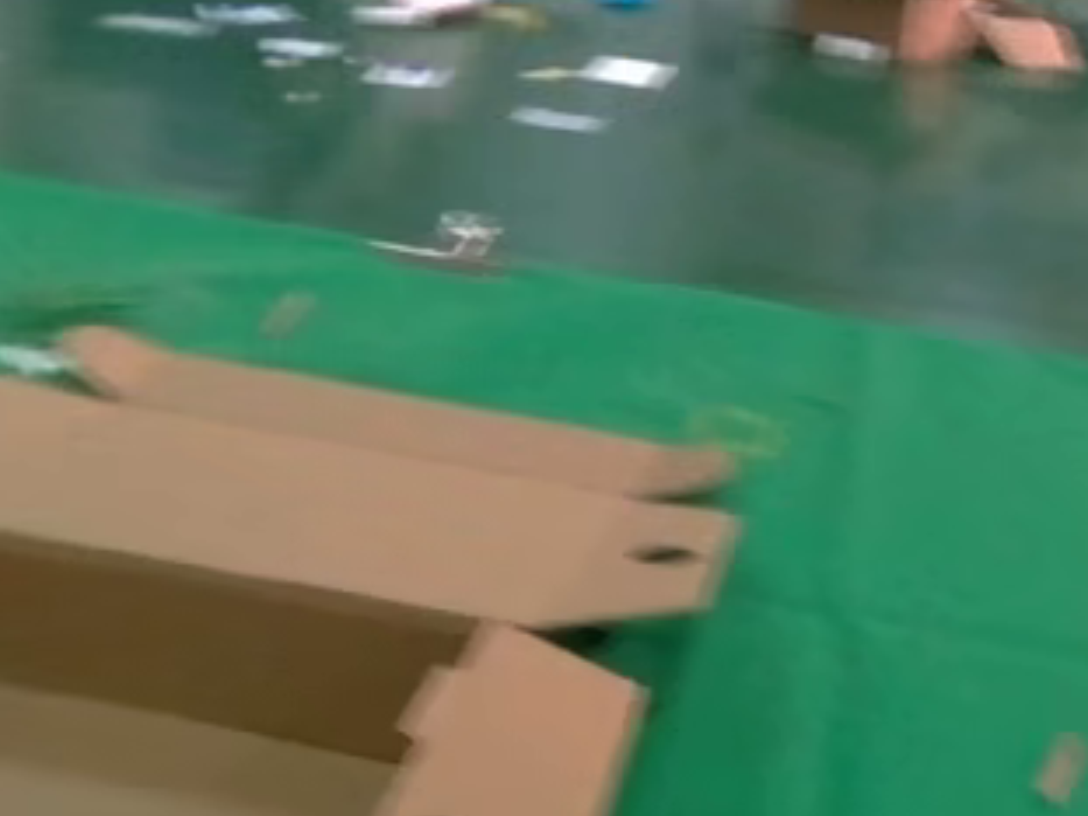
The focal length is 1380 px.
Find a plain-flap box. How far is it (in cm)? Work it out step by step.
Location: (141, 372)
Edges: (68, 356), (724, 486)
Span in pixels = sqrt((724 - 68)**2 + (486 - 356)**2) = 669 px
Actual span ~ 29.8 cm
Depth = focal length * actual span / span in pixels = 1380 * 29.8 / 669 = 61.5 cm
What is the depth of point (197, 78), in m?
3.193
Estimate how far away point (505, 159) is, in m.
3.022
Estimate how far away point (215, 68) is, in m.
3.284
